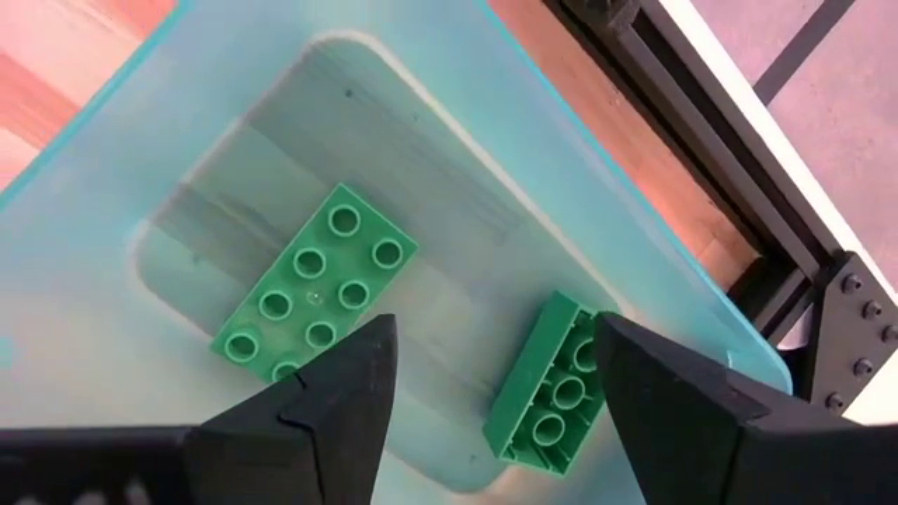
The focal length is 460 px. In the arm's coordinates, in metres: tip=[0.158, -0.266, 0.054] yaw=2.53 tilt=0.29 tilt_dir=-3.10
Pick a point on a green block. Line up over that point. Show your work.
Green block: at (347, 253)
Going straight down, the gripper lands at: (444, 271)
Gap right in the picture ≈ -0.035 m
Gap up in the picture ≈ 0.012 m
Picture right, in the arm's axes = (cos(yaw), sin(yaw)) = (cos(2.53), sin(2.53)) = (-0.819, 0.574)
Picture up, in the arm's axes = (-sin(yaw), cos(yaw)) = (-0.574, -0.819)
Move = gap right × picture right + gap up × picture up = -0.035 × (-0.819, 0.574) + 0.012 × (-0.574, -0.819) = (0.022, -0.030) m
Target = tip + move = (0.158, -0.266) + (0.022, -0.030) = (0.180, -0.296) m
Distance to move = √(0.022² + (-0.030)²) = 0.037 m
Already lined up (within 0.02 m)? 0.037 ≥ 0.02, so no
